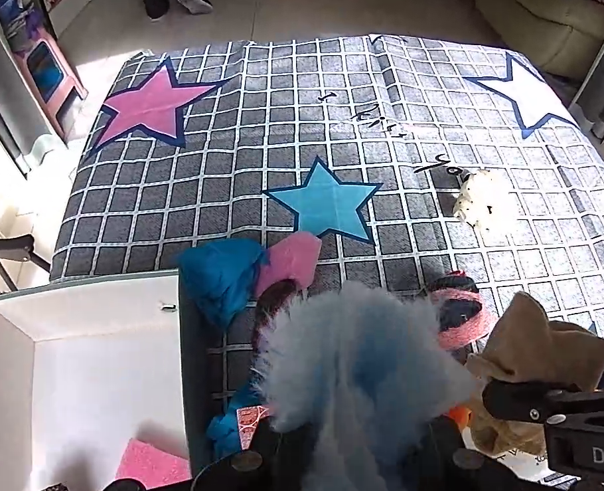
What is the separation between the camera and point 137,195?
18.51 inches

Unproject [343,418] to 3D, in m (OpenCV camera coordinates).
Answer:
(0.008, 0.034, 0.075)

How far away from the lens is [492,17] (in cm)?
162.0

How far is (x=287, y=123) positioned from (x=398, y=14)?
1.729 m

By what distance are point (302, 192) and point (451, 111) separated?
26.9 centimetres

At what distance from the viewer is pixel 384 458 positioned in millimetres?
73

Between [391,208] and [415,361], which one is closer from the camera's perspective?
[415,361]

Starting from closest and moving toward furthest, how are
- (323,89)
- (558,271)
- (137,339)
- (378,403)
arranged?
(378,403) → (137,339) → (558,271) → (323,89)

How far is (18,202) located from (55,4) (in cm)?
141.1

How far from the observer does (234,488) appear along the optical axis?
2.64 inches

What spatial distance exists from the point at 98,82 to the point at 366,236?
1.725 meters

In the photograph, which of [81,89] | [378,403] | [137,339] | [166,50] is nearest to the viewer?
[378,403]

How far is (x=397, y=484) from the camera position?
6.9cm

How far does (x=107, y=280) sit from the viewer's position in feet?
0.982

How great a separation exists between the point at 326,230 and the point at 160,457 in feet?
0.915

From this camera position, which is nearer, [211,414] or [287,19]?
[211,414]

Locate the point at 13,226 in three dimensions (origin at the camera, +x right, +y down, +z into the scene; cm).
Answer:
(-103.6, -9.0, 119.1)

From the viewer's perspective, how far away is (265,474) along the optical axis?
7.3 centimetres

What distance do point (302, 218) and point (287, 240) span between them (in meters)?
0.083

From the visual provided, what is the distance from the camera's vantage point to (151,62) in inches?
24.99

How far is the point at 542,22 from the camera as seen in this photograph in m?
1.223

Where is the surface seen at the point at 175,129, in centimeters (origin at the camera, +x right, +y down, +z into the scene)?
(-17.7, -16.1, 53.3)

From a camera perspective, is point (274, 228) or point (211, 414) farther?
point (274, 228)
